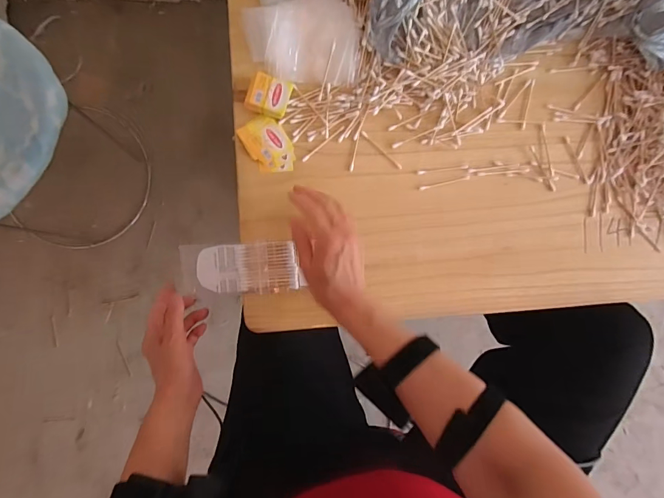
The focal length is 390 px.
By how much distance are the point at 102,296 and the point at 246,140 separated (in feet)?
2.17

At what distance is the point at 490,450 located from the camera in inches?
12.30

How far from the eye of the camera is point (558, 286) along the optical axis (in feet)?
1.81

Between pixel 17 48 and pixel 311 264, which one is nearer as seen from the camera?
pixel 311 264

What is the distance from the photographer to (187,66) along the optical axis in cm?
90.2

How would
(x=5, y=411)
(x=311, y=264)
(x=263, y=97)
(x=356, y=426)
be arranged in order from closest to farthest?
(x=311, y=264) → (x=263, y=97) → (x=356, y=426) → (x=5, y=411)

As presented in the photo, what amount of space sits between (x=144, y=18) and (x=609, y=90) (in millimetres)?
957

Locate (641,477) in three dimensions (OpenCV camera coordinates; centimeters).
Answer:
(80.4, 59.9, 109.5)

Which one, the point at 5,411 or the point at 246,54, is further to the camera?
the point at 5,411

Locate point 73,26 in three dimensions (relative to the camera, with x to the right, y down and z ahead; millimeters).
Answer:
(-614, -529, 870)

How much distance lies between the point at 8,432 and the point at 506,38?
1.25 m

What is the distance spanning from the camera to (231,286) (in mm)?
465

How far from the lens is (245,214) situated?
1.559 feet

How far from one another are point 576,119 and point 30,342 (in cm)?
113.4

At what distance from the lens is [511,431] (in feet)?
1.02

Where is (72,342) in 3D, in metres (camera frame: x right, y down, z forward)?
(-0.620, 0.223, 0.875)

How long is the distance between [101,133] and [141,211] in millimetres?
196

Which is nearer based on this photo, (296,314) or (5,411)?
(296,314)

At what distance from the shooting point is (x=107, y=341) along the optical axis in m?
0.89

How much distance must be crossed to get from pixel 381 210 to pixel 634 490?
115.0 cm

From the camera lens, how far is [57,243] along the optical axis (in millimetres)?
860

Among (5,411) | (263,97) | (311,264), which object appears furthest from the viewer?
(5,411)

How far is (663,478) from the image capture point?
1099 mm
